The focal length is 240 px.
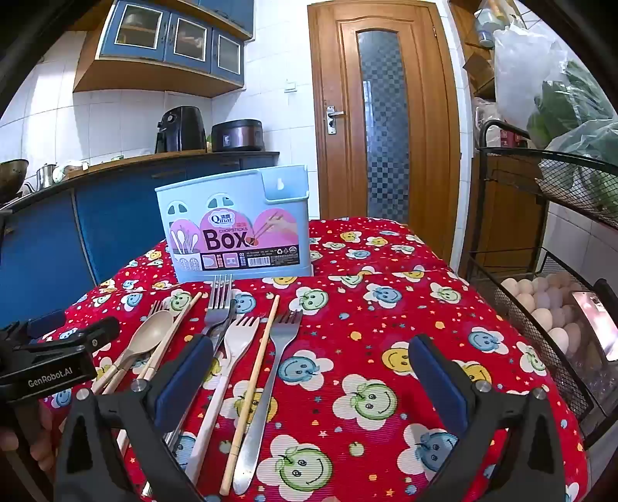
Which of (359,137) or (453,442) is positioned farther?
(359,137)

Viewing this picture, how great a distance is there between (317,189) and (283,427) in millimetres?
1452

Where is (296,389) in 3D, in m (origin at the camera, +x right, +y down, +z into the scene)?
(-0.008, 0.079, 0.141)

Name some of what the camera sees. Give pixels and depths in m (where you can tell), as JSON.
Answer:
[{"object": "beige plastic fork", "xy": [235, 340], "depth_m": 0.182}, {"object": "beige spoon", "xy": [154, 328], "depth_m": 0.185}, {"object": "black wire rack", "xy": [513, 293]}, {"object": "wooden door", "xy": [386, 115], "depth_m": 1.109}]

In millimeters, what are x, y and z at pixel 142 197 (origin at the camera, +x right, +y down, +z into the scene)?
(-538, -230, 600)

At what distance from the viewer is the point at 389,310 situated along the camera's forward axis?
20.8cm

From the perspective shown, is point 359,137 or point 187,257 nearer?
point 187,257

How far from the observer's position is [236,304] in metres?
0.24

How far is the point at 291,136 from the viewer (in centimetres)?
133.5

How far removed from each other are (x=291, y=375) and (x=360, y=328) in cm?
7.1

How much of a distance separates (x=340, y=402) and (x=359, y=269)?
0.651 feet

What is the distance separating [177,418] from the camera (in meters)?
0.06

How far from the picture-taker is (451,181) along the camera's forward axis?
1143 millimetres

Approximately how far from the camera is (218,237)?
0.26 meters

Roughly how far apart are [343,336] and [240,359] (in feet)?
0.28

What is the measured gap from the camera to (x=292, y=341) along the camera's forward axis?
185mm

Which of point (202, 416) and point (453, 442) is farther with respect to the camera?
point (202, 416)

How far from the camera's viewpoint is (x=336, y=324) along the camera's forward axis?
20.1cm
